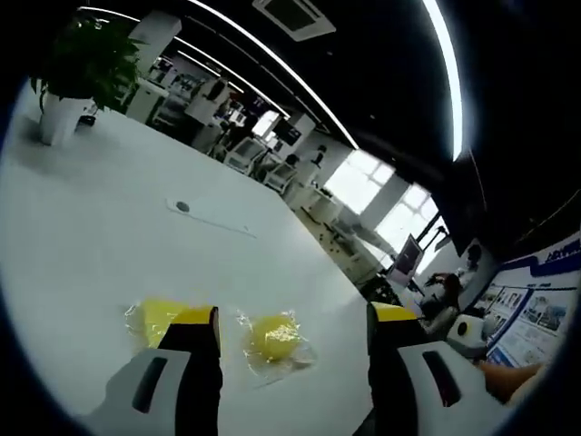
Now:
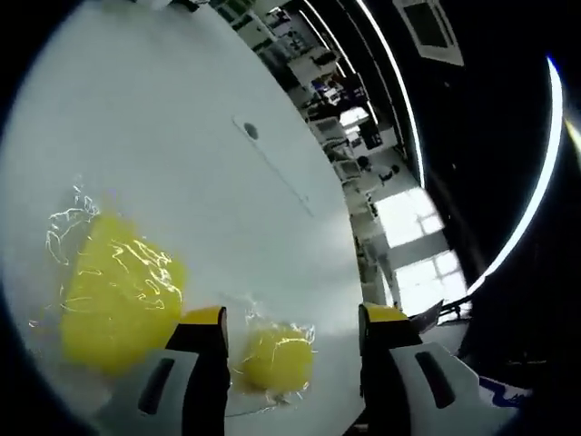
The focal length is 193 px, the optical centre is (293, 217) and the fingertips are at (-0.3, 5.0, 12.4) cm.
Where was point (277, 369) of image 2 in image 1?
[276, 347]
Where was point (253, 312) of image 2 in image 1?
[243, 316]
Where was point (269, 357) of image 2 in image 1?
[265, 340]
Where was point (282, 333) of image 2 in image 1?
[272, 321]
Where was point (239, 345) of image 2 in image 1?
[235, 339]
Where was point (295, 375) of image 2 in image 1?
[296, 348]
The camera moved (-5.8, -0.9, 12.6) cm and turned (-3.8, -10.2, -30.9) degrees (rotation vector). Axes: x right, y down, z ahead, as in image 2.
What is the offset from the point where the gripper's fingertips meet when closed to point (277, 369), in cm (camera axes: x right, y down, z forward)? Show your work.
In image 1: (276, 347)
Lens distortion: too large to triangulate
Estimated depth ≈ 14.0 cm
Right of the camera ≈ -1.6 cm
Down from the camera ≈ 14.3 cm
Offset = (right, down, depth) − fingertips = (-1.6, 14.3, 14.0) − (-0.3, 5.0, 12.4) = (-1.3, 9.3, 1.6) cm
Is that point where the fingertips would close? no
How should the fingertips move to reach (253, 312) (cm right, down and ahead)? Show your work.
In image 1: (243, 316)
Lens distortion: large, but it mostly cancels out here
Corrected for the turn = (243, 316) rotated by (3.8, 10.2, 30.9) degrees = (241, 269)
Disparity in y = 269 − 312 = -43 px
Pixels from centre = 269 − 217 = 52 px
Depth = (focal length × move down − pixels from centre × move ahead) / disparity = (193 × (-0.9) − 52 × 12.6) / (-43) = (-173.7 − 655.2) / (-43) = -828.9 / (-43) = 19.3 cm
Right of the camera ≈ -4.5 cm
Down from the camera ≈ 10.5 cm
Offset = (right, down, depth) − fingertips = (-4.5, 10.5, 19.3) − (-0.3, 5.0, 12.4) = (-4.2, 5.5, 6.9) cm
Is that point where the fingertips would close? no
